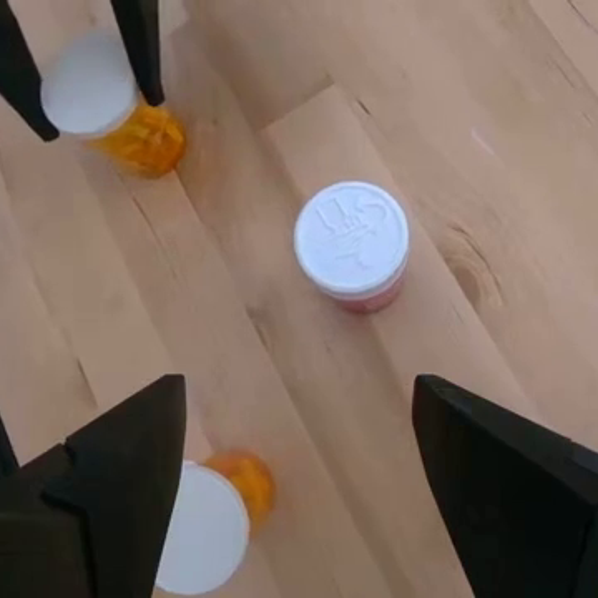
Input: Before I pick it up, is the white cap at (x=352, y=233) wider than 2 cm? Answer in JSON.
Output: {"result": true}
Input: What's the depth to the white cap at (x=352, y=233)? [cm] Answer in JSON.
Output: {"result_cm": 18.1}
